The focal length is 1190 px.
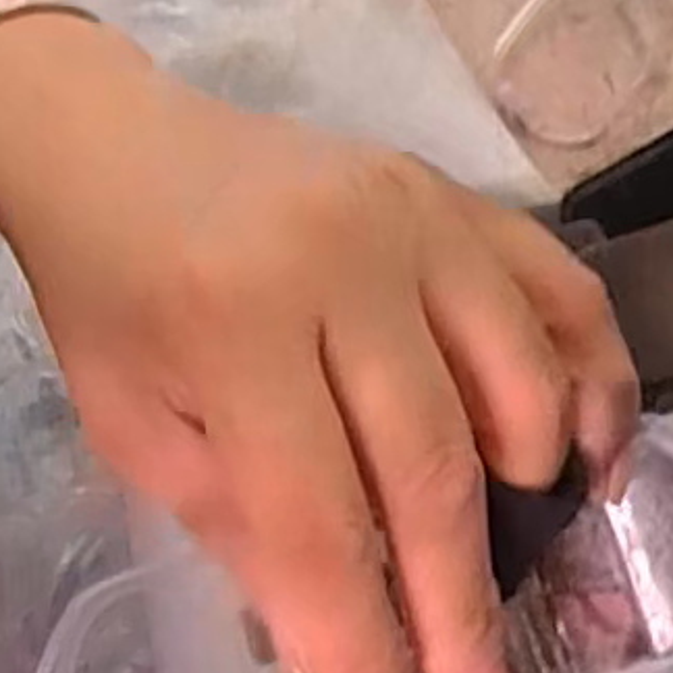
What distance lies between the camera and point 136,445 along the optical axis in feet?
0.761

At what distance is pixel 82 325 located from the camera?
0.761 feet

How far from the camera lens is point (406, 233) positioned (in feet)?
0.719

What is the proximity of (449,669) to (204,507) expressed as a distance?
0.183 feet

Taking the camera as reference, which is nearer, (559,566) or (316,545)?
(316,545)

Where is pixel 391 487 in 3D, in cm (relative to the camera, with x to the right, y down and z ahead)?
(0.9, 2.6, 20.9)

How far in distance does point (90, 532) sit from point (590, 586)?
323mm

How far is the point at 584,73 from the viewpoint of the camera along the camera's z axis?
528 mm

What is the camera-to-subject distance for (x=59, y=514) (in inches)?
21.37

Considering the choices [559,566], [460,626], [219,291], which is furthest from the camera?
[559,566]

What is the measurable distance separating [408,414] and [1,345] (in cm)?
41.5

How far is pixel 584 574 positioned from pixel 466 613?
0.053 metres

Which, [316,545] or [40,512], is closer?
[316,545]

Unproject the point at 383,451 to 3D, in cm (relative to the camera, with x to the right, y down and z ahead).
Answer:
(0.8, 2.0, 20.8)

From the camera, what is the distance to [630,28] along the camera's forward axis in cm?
54.2

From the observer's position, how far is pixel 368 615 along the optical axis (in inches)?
8.16

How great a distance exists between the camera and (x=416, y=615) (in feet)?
0.718

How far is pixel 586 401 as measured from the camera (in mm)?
245

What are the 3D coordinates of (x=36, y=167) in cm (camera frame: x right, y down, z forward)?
(-6.5, -3.7, 25.4)

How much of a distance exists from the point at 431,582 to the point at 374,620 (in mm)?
14

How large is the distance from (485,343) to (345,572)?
0.050 meters

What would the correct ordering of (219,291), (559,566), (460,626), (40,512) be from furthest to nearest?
(40,512), (559,566), (460,626), (219,291)

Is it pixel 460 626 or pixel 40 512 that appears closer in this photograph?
pixel 460 626
